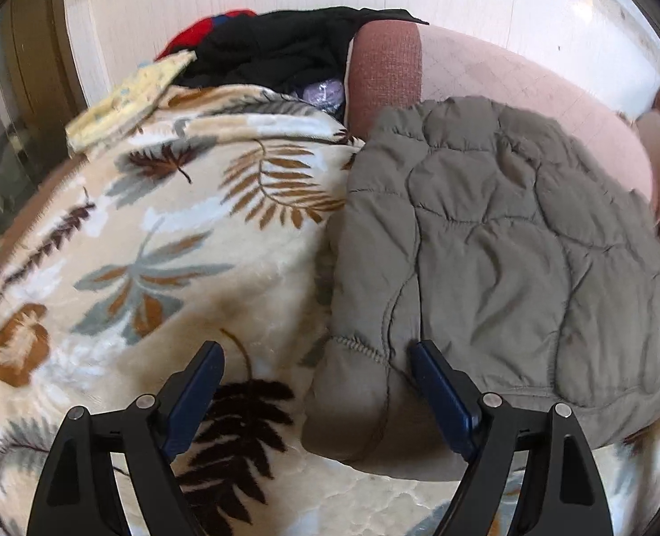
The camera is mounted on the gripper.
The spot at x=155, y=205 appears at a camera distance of 26.5 cm.
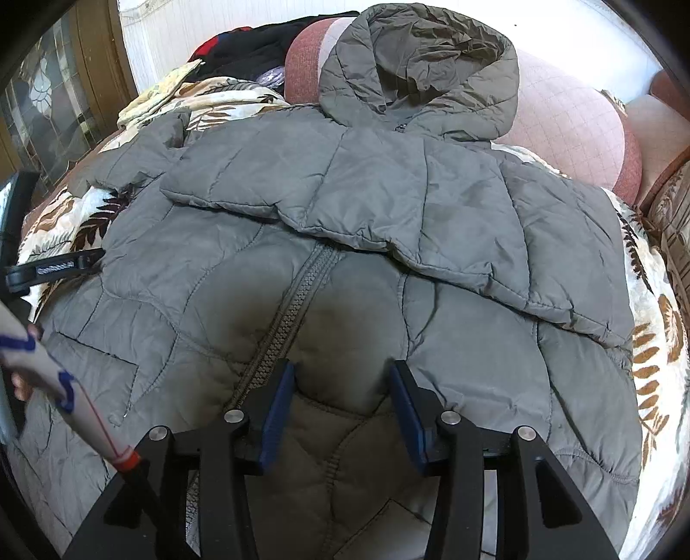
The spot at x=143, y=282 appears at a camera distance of 14.4 cm.
